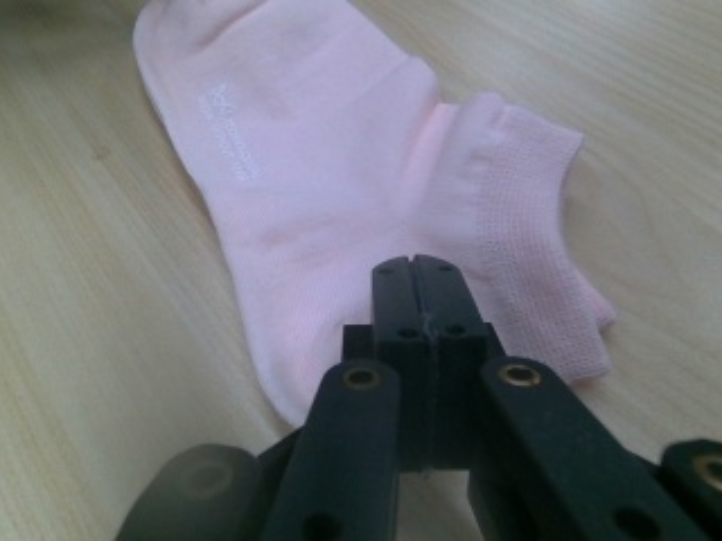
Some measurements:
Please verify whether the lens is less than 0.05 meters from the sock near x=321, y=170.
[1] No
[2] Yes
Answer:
1
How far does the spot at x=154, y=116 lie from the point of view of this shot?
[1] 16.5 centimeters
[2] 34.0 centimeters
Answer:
1
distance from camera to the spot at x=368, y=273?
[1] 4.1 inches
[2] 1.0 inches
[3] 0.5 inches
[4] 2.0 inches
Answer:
1
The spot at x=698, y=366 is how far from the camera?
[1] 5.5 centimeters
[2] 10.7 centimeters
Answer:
2
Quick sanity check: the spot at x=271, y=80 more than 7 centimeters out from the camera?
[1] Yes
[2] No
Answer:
1
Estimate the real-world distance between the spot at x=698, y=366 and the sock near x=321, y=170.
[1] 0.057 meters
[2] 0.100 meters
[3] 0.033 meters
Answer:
2
